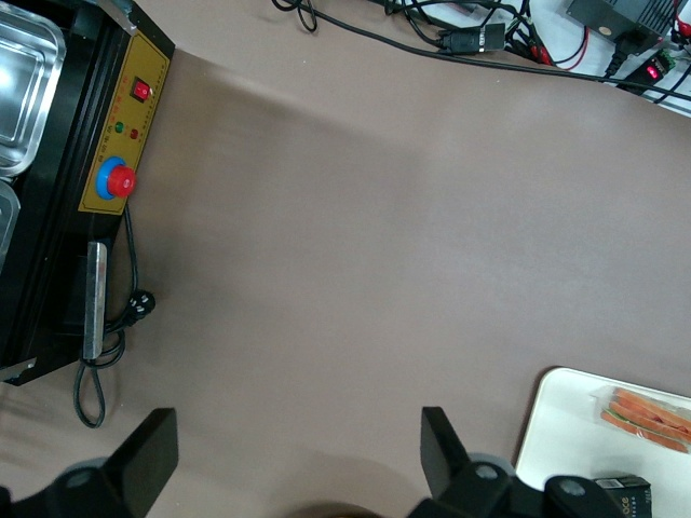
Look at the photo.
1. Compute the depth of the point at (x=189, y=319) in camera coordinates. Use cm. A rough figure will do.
58 cm
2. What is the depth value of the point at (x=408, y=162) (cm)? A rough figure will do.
58 cm
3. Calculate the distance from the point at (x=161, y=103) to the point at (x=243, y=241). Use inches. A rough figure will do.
8 in
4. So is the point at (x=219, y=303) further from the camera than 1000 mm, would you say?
no
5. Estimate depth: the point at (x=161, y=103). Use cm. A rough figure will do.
56 cm
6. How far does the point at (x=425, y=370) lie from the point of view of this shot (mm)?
596 mm
